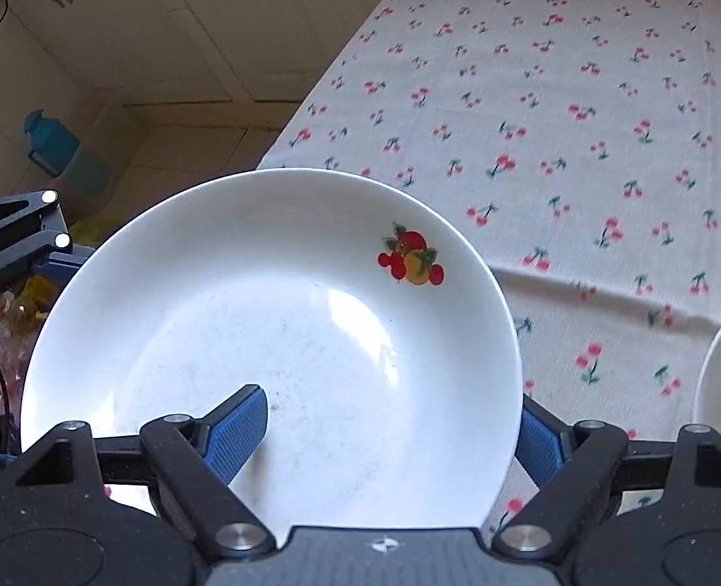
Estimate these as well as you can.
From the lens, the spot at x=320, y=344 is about 18 cm away.
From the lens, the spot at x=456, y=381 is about 15 cm away.
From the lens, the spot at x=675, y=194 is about 22 cm away.
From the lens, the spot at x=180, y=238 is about 19 cm away.
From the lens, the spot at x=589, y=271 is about 22 cm away.
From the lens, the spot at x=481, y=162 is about 27 cm away.
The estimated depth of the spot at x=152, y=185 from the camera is 136 cm.
